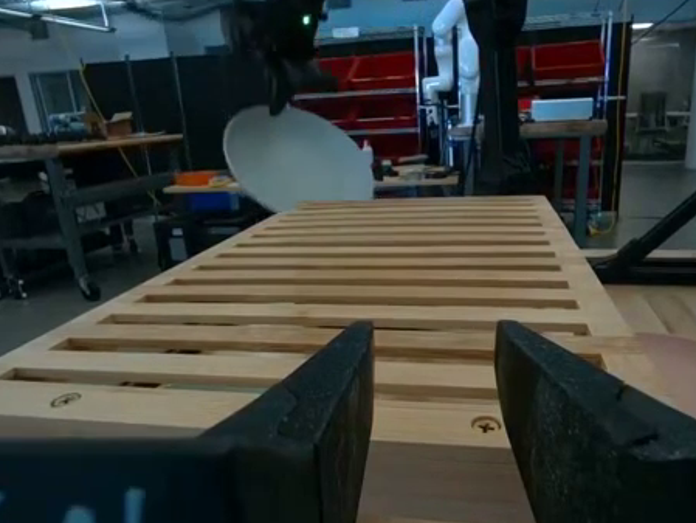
- Please report the distance between the lens and the spot at pixel (647, 249).
- 26.8 inches
- Which lies at the greater depth: the spot at pixel (375, 312) or the spot at pixel (183, 396)?
- The spot at pixel (375, 312)
- how far away is the spot at pixel (17, 188) from the camera in this shot
- 148.3 inches
- Camera distance of the spot at pixel (473, 396)?
- 6.5 inches
- Of the spot at pixel (496, 457) and the spot at pixel (149, 450), which has the smaller depth?
- The spot at pixel (149, 450)
- How much is the distance from the spot at pixel (647, 249) to the spot at pixel (149, 450)?
- 30.8 inches
- how far apart the spot at pixel (375, 312) and the spot at pixel (496, 457)
- 4.5 inches
